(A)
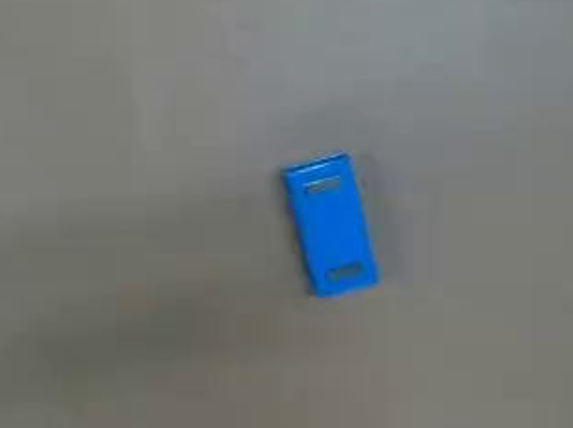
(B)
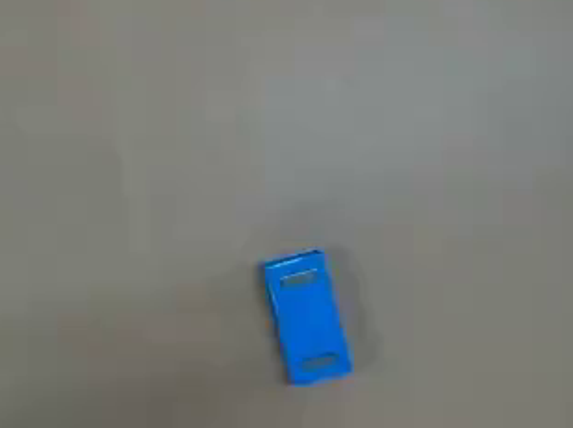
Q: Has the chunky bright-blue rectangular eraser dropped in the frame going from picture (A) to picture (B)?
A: Yes
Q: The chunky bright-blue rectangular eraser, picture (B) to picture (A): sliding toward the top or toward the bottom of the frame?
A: Toward the top
